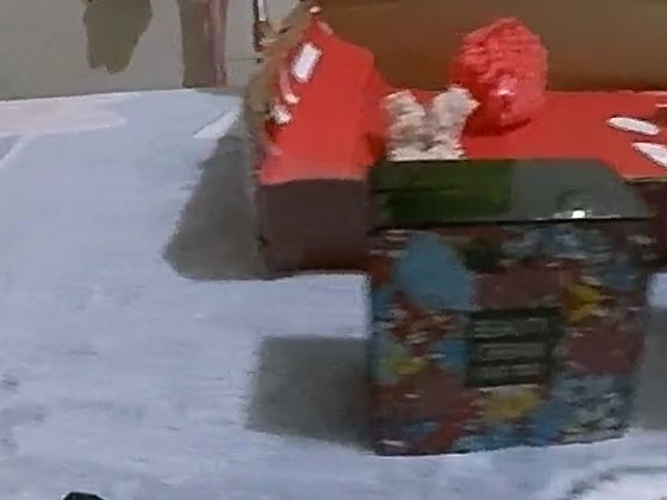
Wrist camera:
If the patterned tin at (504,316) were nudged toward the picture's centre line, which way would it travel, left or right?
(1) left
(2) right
1
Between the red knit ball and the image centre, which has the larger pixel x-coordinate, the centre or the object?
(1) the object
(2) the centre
1
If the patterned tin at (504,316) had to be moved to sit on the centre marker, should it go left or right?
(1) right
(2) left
2
